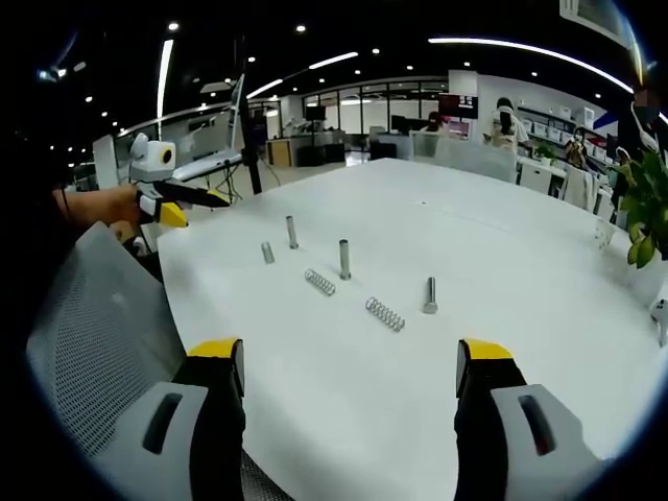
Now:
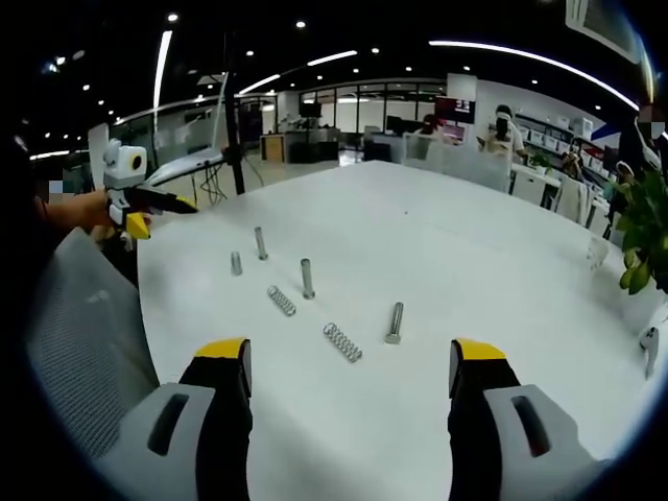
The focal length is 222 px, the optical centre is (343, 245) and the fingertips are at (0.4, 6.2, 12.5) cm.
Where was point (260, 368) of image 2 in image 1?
[297, 348]
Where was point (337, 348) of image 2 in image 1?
[380, 320]
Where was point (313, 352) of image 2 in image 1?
[354, 326]
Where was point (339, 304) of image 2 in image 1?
[376, 282]
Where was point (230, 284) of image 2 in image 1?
[263, 272]
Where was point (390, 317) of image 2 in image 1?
[425, 290]
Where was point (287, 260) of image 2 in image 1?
[319, 247]
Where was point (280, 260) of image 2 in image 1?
[311, 248]
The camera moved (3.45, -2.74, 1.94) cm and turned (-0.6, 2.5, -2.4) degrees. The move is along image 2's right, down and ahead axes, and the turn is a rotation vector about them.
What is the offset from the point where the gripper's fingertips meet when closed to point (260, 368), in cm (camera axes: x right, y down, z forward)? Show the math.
Match in image 1: (297, 348)
Lens distortion: too large to triangulate
Depth ≈ 19.4 cm
Right of the camera ≈ -8.6 cm
Down from the camera ≈ 12.9 cm
From the fingertips = (right, down, depth) − fingertips = (-8.6, 12.9, 19.4) − (0.4, 6.2, 12.5) = (-9.0, 6.7, 6.9) cm
Would closing now pinch that exact spot? no
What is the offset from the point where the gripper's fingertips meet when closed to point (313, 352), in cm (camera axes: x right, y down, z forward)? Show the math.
Match in image 1: (354, 326)
Lens distortion: too large to triangulate
Depth ≈ 21.8 cm
Right of the camera ≈ -3.2 cm
Down from the camera ≈ 11.5 cm
From the fingertips = (right, down, depth) − fingertips = (-3.2, 11.5, 21.8) − (0.4, 6.2, 12.5) = (-3.6, 5.3, 9.3) cm
Would closing now pinch that exact spot? no
